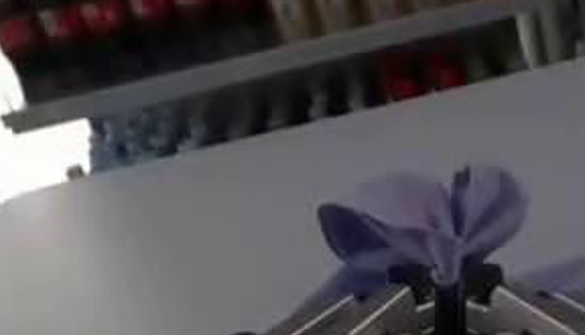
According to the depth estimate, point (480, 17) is 1.03 m from the camera.
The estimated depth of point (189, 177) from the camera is 0.54 m.
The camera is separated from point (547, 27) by 1.03 m.
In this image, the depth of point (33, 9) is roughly 1.09 m.
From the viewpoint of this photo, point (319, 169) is 0.49 m away.
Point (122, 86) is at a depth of 1.10 m.
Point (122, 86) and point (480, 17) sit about 0.58 m from each other.
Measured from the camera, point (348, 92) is 1.24 m away.
